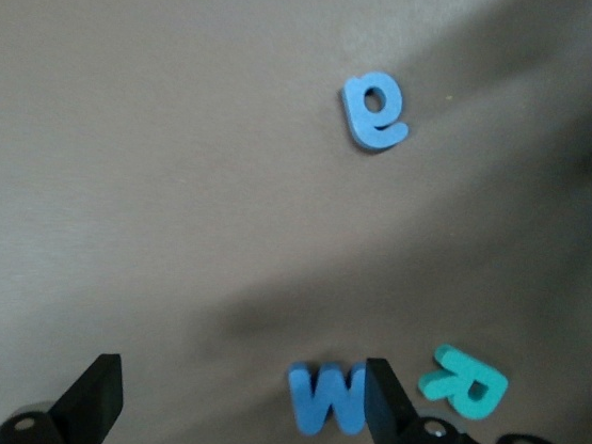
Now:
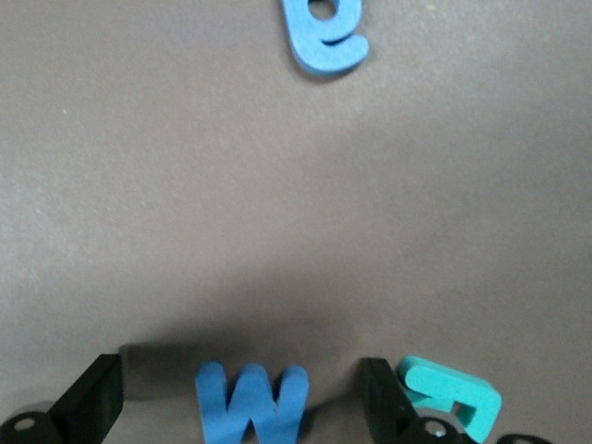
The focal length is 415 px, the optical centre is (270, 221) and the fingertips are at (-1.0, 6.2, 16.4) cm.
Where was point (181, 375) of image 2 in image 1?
[275, 372]
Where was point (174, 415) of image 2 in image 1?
[271, 403]
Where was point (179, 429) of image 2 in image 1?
[276, 414]
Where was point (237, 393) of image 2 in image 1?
[319, 385]
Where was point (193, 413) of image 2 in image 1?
[287, 402]
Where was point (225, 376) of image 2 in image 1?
[309, 372]
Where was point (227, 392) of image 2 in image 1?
[312, 384]
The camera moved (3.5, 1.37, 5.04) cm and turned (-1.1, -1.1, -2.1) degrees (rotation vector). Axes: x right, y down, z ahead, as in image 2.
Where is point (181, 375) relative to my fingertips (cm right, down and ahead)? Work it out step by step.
Same point in image 1: (275, 372)
Lens distortion: small
With the camera's turn undone = (275, 372) rotated by (1.1, 1.1, 2.1) degrees = (278, 363)
Parallax in x = 278 - 181 = 97 px
Pixels from centre = 278 - 270 = 8 px
Depth = (focal length · move right - pixels from centre · move ahead) / parallax = (415 · 3.5 - 8 · 5.04) / 97 = (1452.5 - 40.32) / 97 = 1412.18 / 97 = 14.6 cm
Right of the camera = (x - centre x) · depth / focal length = (181 - 270) · 14.6 / 415 = -3.1 cm
Down from the camera = (y - centre y) · depth / focal length = (375 - 221) · 14.6 / 415 = 5.4 cm
Offset = (right, down, depth) - fingertips = (-3.1, 5.4, 14.6) - (-1.0, 6.2, 16.4) = (-2.1, -0.8, -1.8) cm
Is that point where the fingertips would close? maybe
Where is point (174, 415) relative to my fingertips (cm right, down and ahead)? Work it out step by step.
Same point in image 1: (271, 403)
Lens distortion: small
With the camera's turn undone = (271, 403) rotated by (1.1, 1.1, 2.1) degrees = (272, 394)
Parallax in x = 272 - 174 = 98 px
Pixels from centre = 272 - 270 = 2 px
Depth = (focal length · move right - pixels from centre · move ahead) / parallax = (415 · 3.5 - 2 · 5.04) / 98 = (1452.5 - 10.08) / 98 = 1442.42 / 98 = 14.7 cm
Right of the camera = (x - centre x) · depth / focal length = (174 - 270) · 14.7 / 415 = -3.4 cm
Down from the camera = (y - centre y) · depth / focal length = (415 - 221) · 14.7 / 415 = 6.9 cm
Offset = (right, down, depth) - fingertips = (-3.4, 6.9, 14.7) - (-1.0, 6.2, 16.4) = (-2.4, 0.7, -1.7) cm
Is that point where the fingertips would close? maybe
